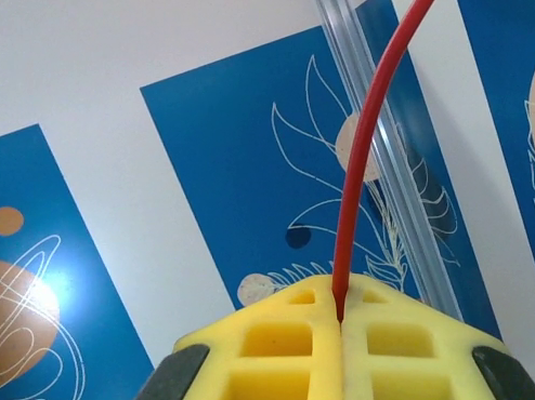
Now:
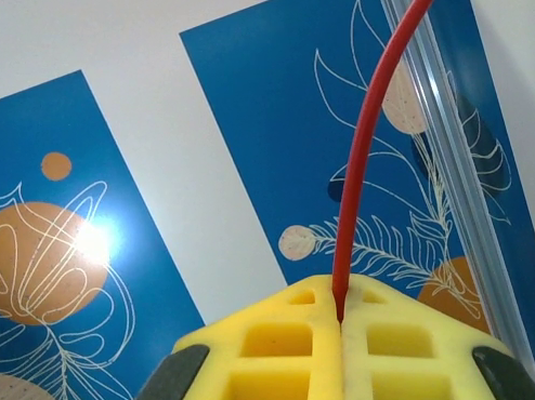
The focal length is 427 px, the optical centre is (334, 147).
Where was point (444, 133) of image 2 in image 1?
[396, 180]
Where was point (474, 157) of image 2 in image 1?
[424, 202]
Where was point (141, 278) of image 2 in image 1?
[93, 335]
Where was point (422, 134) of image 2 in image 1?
[376, 181]
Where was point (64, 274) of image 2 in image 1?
[9, 334]
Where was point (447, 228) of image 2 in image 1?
[403, 271]
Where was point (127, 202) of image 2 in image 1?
[81, 256]
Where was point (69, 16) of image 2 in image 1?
[29, 72]
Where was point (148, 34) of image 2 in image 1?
[109, 89]
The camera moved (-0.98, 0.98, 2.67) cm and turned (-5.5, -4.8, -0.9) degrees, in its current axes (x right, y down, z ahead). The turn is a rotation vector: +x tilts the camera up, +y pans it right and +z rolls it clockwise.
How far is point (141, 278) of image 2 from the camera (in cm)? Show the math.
In image 1: (93, 335)
Lens distortion: small
With the camera's turn undone = (93, 335) rotated by (5.5, 4.8, 0.9) degrees = (143, 278)
Disparity in x = 143 - 141 = 2 px, too small to triangulate
Depth by eye ~ 55.5 cm
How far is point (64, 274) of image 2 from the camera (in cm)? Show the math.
In image 1: (9, 334)
Lens distortion: small
With the camera's turn undone = (9, 334) rotated by (5.5, 4.8, 0.9) degrees = (70, 274)
Disparity in x = 70 - 64 = 6 px, too small to triangulate
Depth by eye ~ 53.8 cm
